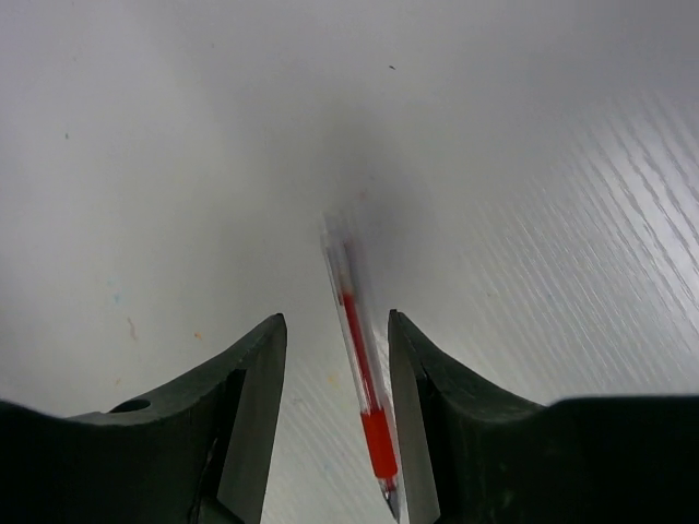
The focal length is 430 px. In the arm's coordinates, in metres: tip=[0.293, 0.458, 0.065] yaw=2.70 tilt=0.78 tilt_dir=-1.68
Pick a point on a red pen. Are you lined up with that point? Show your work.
Red pen: at (341, 248)
Where the gripper would land if lowered straight down: (362, 301)
Error right in the picture ≈ -0.008 m
Error up in the picture ≈ 0.022 m
Picture right, in the arm's axes = (cos(yaw), sin(yaw)) = (cos(2.70), sin(2.70)) = (-0.904, 0.427)
Picture up, in the arm's axes = (-sin(yaw), cos(yaw)) = (-0.427, -0.904)
Move = error right · picture right + error up · picture up = -0.008 · (-0.904, 0.427) + 0.022 · (-0.427, -0.904) = (-0.002, -0.023) m
Goal = tip + move = (0.293, 0.458) + (-0.002, -0.023) = (0.291, 0.435) m
Distance to move = √((-0.002)² + (-0.023)²) = 0.023 m
Lined up (within 0.02 m)? 0.023 ≥ 0.02, so no
